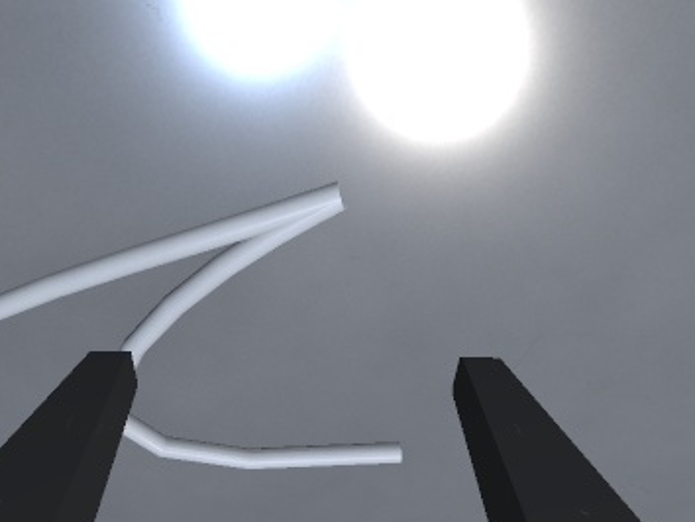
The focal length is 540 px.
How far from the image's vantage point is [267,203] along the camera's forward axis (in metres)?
0.117

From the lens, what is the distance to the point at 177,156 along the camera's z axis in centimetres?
10.9

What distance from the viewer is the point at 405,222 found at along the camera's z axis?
12.3 centimetres

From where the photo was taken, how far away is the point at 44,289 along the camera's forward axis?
11.6 centimetres

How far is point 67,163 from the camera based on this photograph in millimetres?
107

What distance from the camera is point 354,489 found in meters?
0.178

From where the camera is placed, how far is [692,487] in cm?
19.2

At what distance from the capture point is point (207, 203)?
0.115 meters
